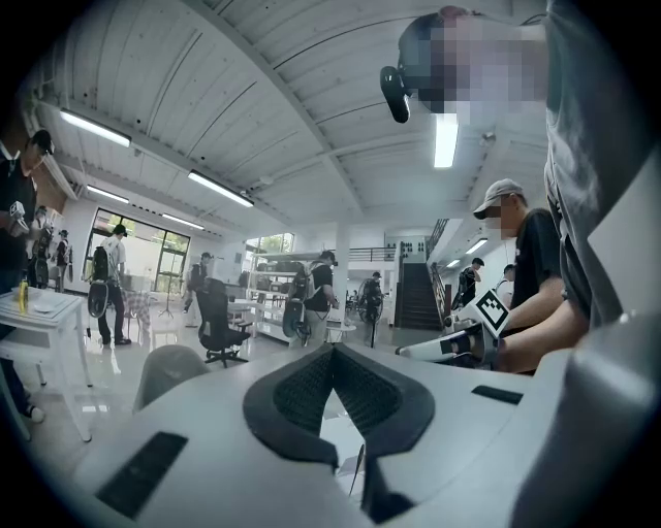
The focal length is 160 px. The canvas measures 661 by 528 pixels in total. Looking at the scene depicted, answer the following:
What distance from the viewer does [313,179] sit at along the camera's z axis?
2.363 meters

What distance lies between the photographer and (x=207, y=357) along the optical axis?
1.659 meters

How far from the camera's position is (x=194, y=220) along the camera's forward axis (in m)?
3.489

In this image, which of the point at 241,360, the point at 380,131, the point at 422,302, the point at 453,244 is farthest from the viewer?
the point at 422,302

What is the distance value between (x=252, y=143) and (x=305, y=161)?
2.508ft

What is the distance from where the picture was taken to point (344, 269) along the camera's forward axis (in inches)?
121.33

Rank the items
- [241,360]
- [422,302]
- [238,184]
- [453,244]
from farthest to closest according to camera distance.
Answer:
1. [422,302]
2. [453,244]
3. [238,184]
4. [241,360]

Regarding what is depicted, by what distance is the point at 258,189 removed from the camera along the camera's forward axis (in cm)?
265.4

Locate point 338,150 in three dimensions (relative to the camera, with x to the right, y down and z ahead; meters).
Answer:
(0.095, -1.269, 1.494)

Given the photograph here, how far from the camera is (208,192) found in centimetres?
263.4

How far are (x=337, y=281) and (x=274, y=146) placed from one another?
8.239ft

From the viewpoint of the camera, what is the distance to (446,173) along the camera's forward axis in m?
1.754

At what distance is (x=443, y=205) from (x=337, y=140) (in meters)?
2.193

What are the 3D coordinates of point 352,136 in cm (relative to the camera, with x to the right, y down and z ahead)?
(26.8, -149.0, 150.2)

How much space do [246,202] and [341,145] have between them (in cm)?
183.6

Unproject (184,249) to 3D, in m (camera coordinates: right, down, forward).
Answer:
(-4.720, -0.502, 3.972)

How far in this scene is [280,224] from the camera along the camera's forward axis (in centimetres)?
391.5

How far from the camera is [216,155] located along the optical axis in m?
1.726

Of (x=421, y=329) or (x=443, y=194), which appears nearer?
(x=443, y=194)

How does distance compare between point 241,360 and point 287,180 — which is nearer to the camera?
point 241,360

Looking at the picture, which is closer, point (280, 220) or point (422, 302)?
point (280, 220)

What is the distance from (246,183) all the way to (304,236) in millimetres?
2566

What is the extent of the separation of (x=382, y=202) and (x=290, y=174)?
1738 mm
